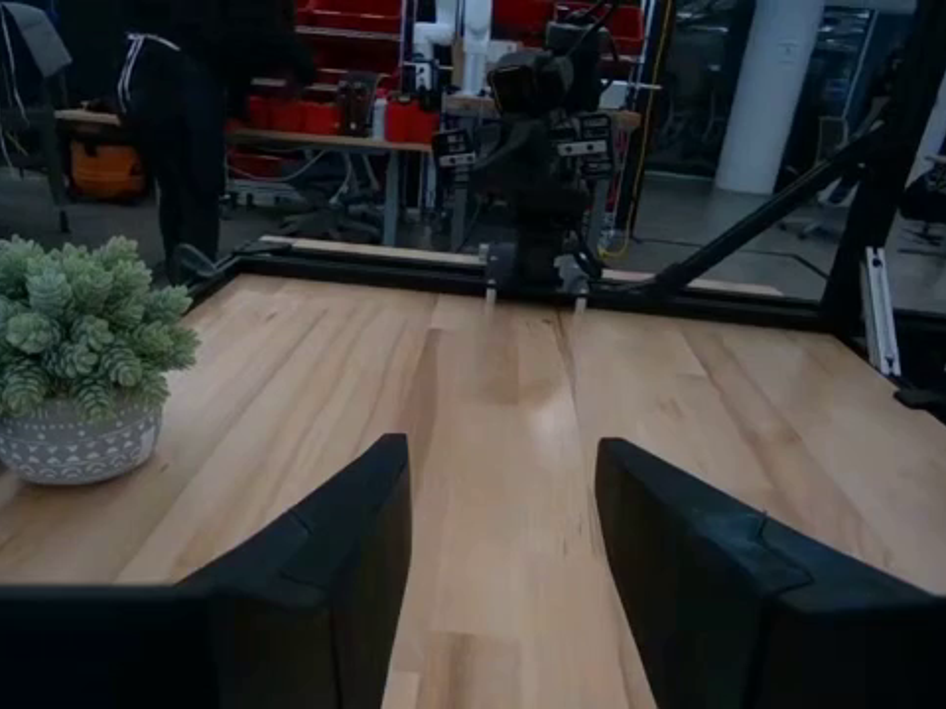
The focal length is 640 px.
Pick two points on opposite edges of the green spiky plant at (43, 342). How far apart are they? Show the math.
True size ≈ 9.0 cm
Endpoints: (32, 242), (50, 399)
Size in pixels = √((50 − 32)² + (399 − 242)²) = 158 px
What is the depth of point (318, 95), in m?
3.163
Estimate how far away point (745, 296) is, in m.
0.817
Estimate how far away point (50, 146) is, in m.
3.522
